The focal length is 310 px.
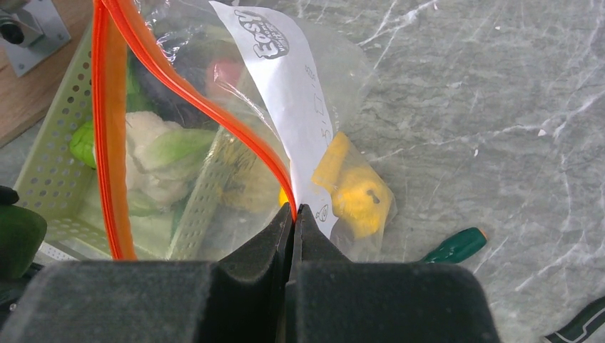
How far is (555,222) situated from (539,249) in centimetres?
3.4

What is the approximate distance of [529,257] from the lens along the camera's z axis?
0.337 m

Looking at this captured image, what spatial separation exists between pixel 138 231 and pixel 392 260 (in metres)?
0.327

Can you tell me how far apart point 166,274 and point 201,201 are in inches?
12.38

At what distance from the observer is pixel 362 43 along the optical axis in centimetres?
39.0

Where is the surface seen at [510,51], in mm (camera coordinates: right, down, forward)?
(239, -140, 362)

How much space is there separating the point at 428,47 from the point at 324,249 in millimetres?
365

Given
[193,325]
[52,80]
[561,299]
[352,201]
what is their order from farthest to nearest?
[52,80] → [561,299] → [352,201] → [193,325]

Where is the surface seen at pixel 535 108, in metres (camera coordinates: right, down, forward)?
(0.261, -0.070, 0.351)

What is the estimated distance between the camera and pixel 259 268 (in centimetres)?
7.2

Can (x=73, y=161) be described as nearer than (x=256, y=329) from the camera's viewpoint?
No

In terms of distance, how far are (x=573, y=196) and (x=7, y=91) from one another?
757mm

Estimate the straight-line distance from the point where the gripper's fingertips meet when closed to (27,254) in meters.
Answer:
0.179

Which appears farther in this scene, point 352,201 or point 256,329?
point 352,201

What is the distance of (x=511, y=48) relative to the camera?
362mm

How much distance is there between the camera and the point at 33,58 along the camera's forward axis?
445 millimetres

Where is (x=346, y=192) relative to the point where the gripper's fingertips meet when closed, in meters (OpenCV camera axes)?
(0.043, 0.003, 0.155)

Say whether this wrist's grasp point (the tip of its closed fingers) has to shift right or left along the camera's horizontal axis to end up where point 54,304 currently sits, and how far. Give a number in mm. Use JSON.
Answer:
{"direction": "left", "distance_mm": 19}

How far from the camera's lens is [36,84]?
17.48 inches

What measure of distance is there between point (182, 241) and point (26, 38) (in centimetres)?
38.7

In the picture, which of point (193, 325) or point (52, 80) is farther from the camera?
point (52, 80)

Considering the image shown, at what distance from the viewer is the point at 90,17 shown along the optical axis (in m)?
0.445

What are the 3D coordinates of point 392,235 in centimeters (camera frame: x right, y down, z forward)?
(9.9, 7.6, 36.1)

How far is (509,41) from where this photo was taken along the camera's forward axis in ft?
1.191

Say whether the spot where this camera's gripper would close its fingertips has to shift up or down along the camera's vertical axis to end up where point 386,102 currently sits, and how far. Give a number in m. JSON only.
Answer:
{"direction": "up", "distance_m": 0.101}

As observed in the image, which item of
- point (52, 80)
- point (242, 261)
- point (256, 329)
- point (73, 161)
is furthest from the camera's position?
point (52, 80)

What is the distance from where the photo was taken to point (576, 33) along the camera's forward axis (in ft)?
1.158
